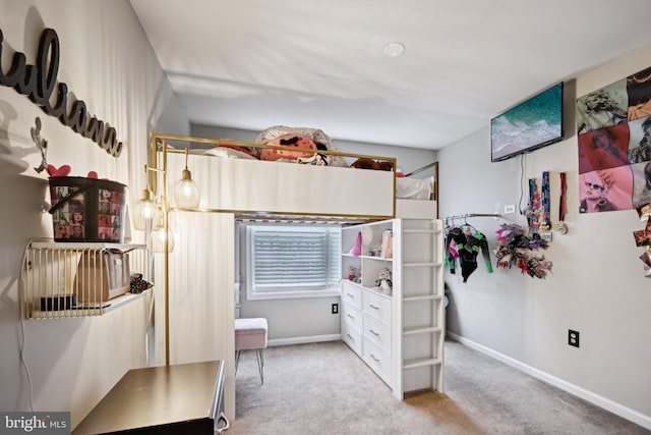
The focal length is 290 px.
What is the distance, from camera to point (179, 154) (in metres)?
1.98

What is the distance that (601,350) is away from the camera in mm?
2332

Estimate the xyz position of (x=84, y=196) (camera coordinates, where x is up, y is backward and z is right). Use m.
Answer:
(0.06, -0.86, -0.71)

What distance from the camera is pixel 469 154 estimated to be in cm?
382

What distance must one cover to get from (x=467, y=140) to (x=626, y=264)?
2185 millimetres

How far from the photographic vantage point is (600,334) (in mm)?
2340

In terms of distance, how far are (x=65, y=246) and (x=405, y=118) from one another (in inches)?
127

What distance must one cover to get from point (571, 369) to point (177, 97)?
434 cm

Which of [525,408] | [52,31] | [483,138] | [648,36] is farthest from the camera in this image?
[483,138]

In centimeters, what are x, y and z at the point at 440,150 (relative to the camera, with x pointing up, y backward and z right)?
(101, -443, 174)

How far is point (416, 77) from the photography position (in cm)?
249

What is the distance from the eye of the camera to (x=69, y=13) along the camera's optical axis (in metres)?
1.09

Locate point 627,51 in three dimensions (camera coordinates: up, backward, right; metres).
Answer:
(1.22, -2.16, 2.21)

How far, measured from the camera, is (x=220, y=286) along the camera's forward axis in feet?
6.81

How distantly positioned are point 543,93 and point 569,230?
4.11ft

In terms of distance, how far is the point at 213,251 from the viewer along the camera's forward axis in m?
2.07

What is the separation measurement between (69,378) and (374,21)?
2.30 m

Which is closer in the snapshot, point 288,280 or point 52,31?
point 52,31

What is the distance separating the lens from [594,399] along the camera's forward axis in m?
2.37

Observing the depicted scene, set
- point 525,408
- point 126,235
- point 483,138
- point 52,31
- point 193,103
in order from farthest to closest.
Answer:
1. point 483,138
2. point 193,103
3. point 525,408
4. point 126,235
5. point 52,31

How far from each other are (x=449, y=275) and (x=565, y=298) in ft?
5.06

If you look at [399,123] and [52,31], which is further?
[399,123]

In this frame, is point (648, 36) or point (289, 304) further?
point (289, 304)
